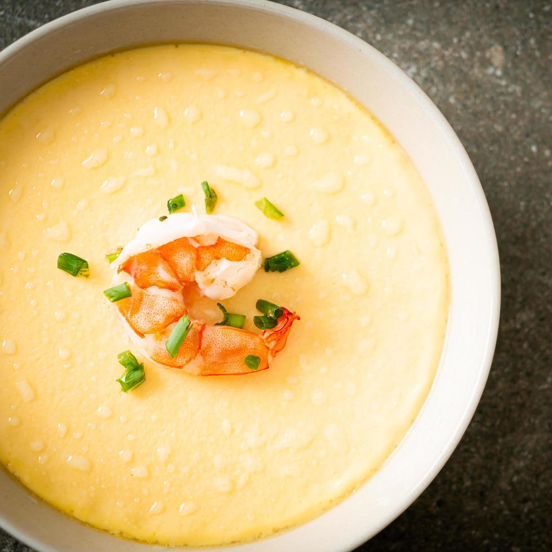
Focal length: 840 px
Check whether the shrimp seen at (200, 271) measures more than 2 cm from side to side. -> yes
